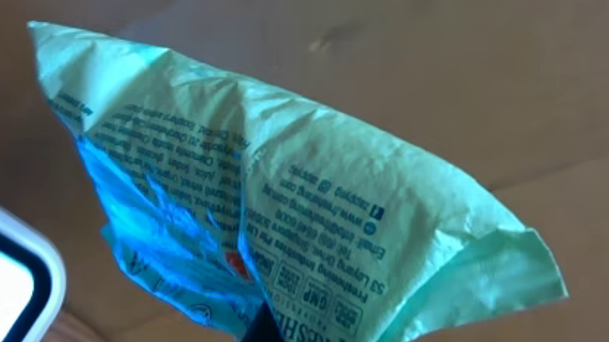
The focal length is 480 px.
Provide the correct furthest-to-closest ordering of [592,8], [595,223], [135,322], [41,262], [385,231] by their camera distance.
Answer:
1. [135,322]
2. [595,223]
3. [41,262]
4. [592,8]
5. [385,231]

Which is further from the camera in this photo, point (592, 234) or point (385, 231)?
point (592, 234)

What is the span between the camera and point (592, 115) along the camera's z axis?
0.179 metres

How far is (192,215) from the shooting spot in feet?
0.294

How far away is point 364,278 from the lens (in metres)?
0.070

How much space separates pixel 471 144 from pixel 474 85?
0.027m

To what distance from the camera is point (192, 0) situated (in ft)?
0.592

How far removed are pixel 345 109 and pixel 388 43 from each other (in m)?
0.034

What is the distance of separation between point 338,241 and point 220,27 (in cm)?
13.6

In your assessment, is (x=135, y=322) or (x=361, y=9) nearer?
(x=361, y=9)

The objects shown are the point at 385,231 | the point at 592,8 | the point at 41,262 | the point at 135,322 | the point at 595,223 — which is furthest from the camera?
the point at 135,322

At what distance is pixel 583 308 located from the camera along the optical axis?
0.799 ft

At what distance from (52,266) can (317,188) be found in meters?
0.158

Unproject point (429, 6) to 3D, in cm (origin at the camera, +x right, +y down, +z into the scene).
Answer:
(4.5, -5.9, 16.6)

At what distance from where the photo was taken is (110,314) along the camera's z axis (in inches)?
11.87

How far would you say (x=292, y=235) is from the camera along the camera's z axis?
0.251 feet

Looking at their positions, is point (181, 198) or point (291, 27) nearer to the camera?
point (181, 198)

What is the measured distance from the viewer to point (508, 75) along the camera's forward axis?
6.93 inches

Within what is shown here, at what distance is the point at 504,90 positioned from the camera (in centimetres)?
18.0

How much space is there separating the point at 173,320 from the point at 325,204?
251mm

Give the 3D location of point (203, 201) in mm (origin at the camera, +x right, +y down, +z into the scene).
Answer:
(-18, 6, 89)

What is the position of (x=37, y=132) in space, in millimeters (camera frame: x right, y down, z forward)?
(-127, -18, 230)

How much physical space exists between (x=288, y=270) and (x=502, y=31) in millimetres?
135
